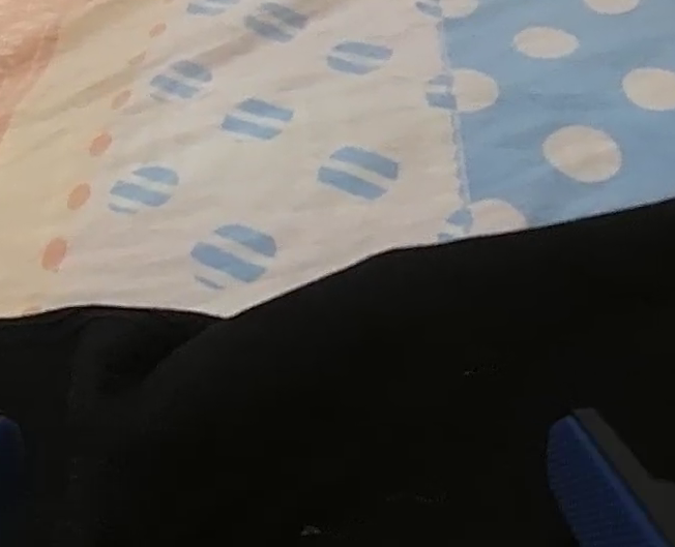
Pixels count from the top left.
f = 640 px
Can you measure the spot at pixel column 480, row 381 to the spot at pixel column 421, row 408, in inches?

About 0.6 in

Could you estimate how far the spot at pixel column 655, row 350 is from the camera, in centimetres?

About 15.4 cm

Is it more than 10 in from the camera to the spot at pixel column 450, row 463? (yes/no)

No

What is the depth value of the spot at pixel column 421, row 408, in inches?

About 6.0 in

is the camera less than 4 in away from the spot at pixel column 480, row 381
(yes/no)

No

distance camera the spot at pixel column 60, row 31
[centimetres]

About 35.2 cm

